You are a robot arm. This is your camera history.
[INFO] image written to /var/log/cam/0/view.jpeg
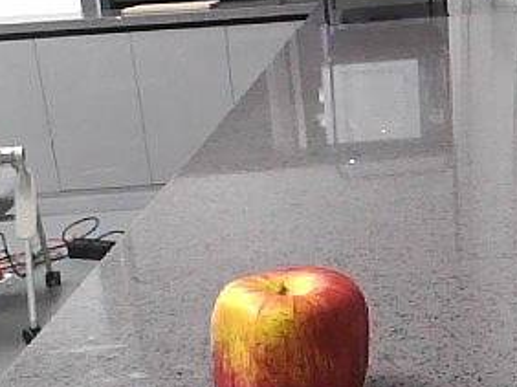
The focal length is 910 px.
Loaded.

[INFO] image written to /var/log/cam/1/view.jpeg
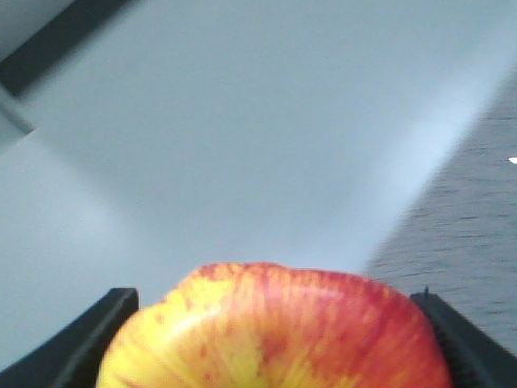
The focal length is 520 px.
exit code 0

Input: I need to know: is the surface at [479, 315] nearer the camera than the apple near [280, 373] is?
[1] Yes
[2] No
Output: 2
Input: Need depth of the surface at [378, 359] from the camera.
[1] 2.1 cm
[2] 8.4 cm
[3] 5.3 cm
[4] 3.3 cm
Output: 2
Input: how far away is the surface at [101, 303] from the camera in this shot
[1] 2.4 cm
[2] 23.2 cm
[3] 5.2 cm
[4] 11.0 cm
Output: 4
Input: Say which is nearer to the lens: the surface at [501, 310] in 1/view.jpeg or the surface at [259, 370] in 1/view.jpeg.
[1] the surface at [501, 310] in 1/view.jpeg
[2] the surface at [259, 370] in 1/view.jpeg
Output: 2
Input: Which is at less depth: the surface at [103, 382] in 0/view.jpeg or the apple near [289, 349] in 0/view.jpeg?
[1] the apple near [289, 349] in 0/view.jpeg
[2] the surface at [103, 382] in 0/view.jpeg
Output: 1
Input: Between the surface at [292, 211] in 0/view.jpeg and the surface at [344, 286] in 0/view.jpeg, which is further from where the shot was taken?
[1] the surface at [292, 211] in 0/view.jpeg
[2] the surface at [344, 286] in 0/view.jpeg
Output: 1
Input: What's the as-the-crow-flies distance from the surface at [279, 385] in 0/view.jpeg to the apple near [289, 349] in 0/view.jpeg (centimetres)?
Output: 1.6 cm
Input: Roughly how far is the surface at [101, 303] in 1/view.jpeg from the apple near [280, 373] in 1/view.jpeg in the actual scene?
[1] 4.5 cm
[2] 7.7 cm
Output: 1
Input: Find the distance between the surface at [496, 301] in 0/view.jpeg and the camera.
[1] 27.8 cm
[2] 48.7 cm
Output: 2
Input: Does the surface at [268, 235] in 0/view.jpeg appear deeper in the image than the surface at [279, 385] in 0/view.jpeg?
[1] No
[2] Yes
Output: 2
